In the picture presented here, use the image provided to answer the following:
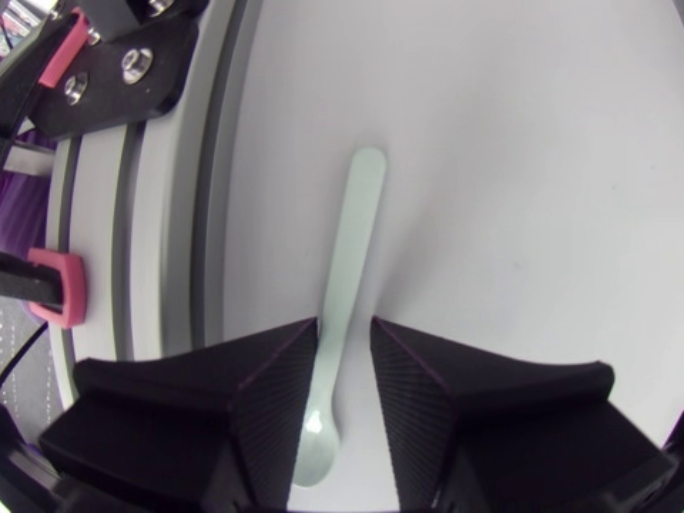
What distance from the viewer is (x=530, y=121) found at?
4.13 inches

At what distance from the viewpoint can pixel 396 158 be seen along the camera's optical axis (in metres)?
0.11

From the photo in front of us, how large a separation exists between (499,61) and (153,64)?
5.19 inches

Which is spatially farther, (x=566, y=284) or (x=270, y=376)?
(x=566, y=284)

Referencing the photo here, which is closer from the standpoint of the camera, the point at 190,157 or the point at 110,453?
the point at 110,453

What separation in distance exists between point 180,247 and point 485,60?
13.5 cm

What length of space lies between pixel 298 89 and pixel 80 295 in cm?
11.6

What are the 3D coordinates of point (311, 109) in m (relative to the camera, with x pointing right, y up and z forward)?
(-0.012, 0.058, 0.118)

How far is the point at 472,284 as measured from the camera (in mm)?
111

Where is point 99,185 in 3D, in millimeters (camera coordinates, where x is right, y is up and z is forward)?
(-87, 24, 90)

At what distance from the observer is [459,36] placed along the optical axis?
108mm

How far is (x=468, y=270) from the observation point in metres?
0.11

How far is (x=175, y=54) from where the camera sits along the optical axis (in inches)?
3.06

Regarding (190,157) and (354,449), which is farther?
(354,449)

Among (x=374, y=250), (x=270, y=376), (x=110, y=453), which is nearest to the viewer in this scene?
(x=110, y=453)

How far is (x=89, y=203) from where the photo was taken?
9.1 cm

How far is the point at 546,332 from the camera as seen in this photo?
0.350 feet

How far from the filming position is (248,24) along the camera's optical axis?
0.370 feet

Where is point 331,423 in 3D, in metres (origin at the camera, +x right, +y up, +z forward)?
(-0.005, -0.068, 0.119)

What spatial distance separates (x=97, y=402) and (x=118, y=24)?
0.408ft

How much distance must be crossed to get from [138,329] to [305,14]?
0.477ft

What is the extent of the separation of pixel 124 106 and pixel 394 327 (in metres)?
0.11

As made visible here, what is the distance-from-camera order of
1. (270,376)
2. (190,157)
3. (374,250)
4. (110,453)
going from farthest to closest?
(374,250) > (190,157) > (270,376) > (110,453)
